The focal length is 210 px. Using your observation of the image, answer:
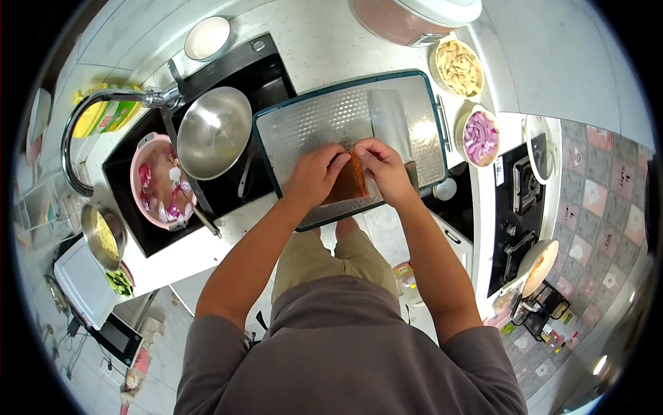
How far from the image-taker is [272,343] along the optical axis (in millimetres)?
239

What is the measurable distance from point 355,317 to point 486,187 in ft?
1.919

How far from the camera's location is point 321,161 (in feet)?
1.137

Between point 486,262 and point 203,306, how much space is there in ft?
3.059

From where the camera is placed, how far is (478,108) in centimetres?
41.8

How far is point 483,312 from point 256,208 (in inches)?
47.42

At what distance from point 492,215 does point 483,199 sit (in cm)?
9.6

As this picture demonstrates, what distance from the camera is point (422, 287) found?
346 mm

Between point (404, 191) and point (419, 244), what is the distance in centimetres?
9.4

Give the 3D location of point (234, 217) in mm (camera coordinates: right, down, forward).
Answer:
(-260, 23, 488)

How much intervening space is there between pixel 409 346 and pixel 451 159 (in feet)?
1.572

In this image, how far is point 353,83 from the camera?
0.397 meters

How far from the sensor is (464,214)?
3.934 feet

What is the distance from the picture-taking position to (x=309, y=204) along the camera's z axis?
354 millimetres

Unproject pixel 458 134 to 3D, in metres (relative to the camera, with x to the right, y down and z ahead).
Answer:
(0.319, -0.197, 0.473)

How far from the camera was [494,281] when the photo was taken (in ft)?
3.287

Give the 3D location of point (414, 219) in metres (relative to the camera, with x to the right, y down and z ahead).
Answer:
(0.128, 0.019, 0.338)

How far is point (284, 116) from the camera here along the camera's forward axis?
408 mm
